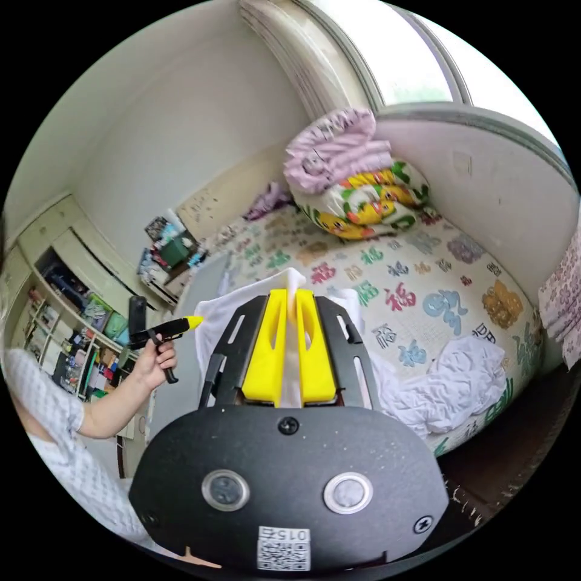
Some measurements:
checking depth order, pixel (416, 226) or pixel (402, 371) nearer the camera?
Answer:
pixel (402, 371)
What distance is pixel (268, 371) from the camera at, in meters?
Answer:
0.068
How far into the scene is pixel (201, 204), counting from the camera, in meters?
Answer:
1.785
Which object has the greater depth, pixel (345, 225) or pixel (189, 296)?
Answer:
pixel (189, 296)
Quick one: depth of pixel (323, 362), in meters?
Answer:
0.070
